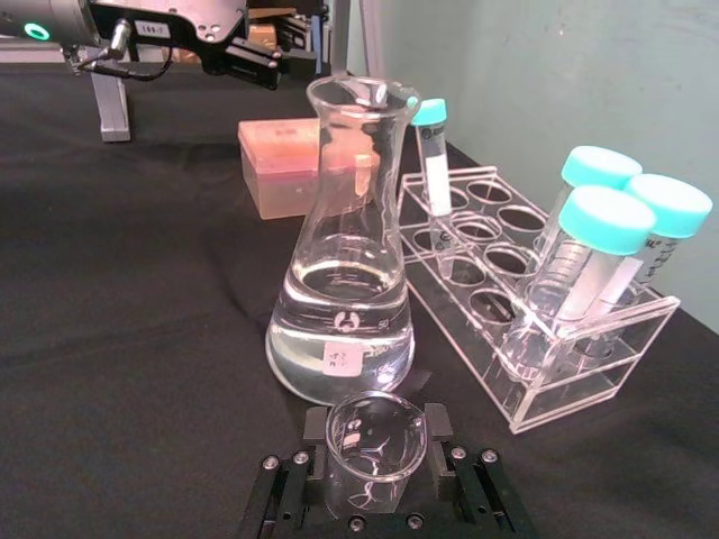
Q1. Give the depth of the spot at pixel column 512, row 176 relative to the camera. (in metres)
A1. It's about 0.966 metres away.

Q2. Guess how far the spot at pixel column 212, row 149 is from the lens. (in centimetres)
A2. It's about 46.2 centimetres away.

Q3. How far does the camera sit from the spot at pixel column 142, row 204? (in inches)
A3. Around 14.6 inches.

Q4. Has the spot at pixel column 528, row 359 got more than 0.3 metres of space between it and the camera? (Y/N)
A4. N

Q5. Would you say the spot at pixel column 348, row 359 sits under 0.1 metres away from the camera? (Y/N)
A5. N

